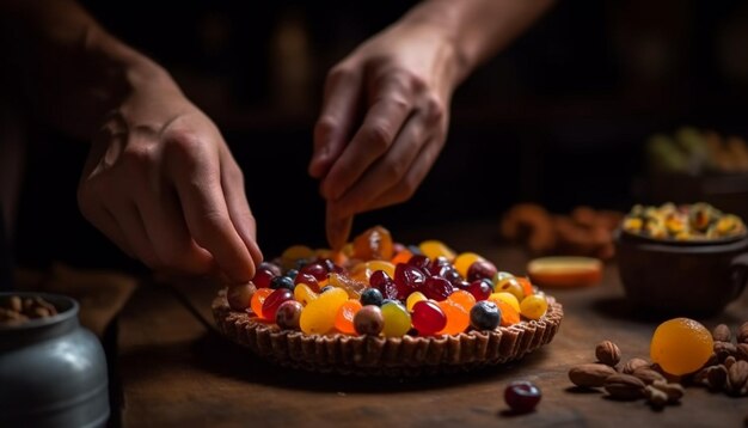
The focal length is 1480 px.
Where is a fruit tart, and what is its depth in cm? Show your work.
Location: (386, 310)
Edges: (212, 307), (561, 312)
Apparent size = √((561 - 212)² + (312 - 307)²) = 349 px
Actual size ≈ 22.9 cm
Distance = focal length · actual size / apparent size = 1480 · 22.9 / 349 = 97.1 cm
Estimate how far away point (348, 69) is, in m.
1.202
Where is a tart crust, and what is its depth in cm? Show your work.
Location: (386, 347)
Edges: (219, 330), (549, 342)
Apparent size = √((549 - 219)² + (342 - 330)²) = 330 px
Actual size ≈ 21.0 cm
Distance = focal length · actual size / apparent size = 1480 · 21.0 / 330 = 94.2 cm
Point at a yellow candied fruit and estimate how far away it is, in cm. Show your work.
Location: (681, 346)
Edges: (650, 350), (712, 341)
Apparent size = √((712 - 650)² + (350 - 341)²) = 63 px
Actual size ≈ 4.0 cm
Distance = focal length · actual size / apparent size = 1480 · 4.0 / 63 = 94.0 cm
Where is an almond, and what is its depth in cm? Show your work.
Location: (590, 374)
Edges: (569, 377), (617, 372)
Apparent size = √((617 - 569)² + (377 - 372)²) = 48 px
Actual size ≈ 3.0 cm
Distance = focal length · actual size / apparent size = 1480 · 3.0 / 48 = 92.5 cm
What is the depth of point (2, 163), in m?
1.423
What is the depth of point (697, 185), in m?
1.434
